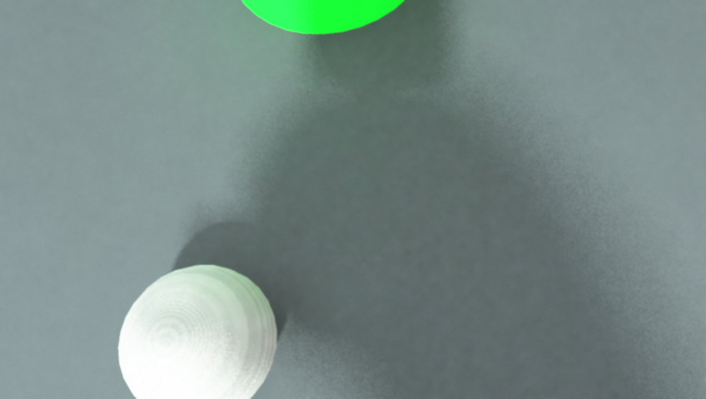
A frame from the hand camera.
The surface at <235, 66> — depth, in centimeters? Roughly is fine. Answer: 19 centimeters
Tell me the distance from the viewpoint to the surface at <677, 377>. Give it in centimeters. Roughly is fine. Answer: 14 centimeters
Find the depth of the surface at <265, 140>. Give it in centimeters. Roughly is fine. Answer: 18 centimeters
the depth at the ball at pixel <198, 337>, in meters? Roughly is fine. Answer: 0.12 meters
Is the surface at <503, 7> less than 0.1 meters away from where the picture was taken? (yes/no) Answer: no
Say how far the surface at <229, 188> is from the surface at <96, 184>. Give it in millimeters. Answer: 52 millimeters
